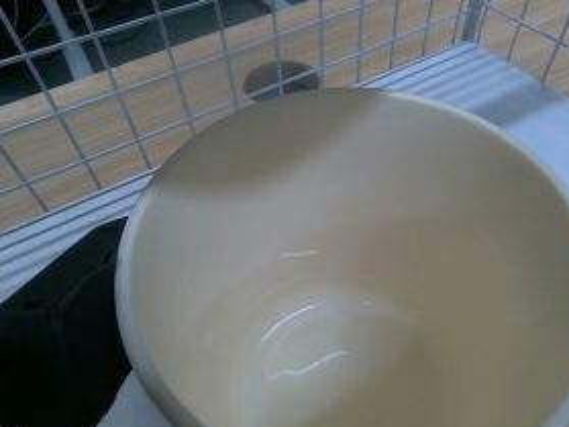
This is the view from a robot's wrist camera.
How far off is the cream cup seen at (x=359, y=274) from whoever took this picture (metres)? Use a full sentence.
Measured from the camera, the cream cup seen at (x=359, y=274) is 0.121m away.
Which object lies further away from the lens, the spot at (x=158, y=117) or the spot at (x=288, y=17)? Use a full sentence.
Checking the spot at (x=158, y=117) against the spot at (x=288, y=17), the farther from the camera turns out to be the spot at (x=288, y=17).
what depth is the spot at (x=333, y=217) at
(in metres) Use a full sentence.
Judging by eye, the spot at (x=333, y=217) is 0.112m from the camera.
